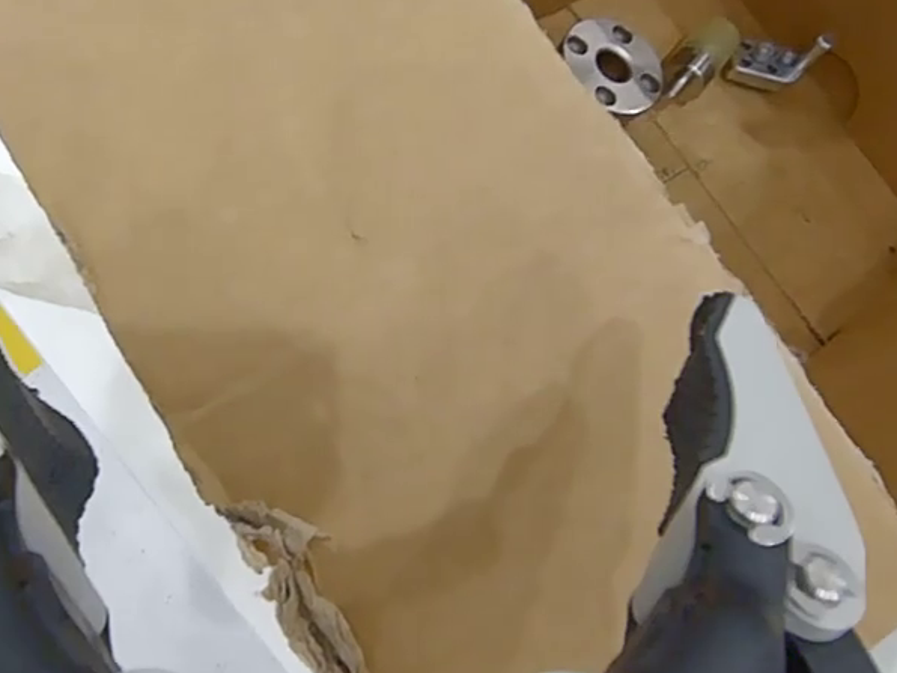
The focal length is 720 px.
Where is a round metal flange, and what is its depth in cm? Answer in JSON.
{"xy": [610, 56], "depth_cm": 35.5}
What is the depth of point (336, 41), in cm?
16.4
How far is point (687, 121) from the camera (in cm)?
37.6
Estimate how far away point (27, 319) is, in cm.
27.4
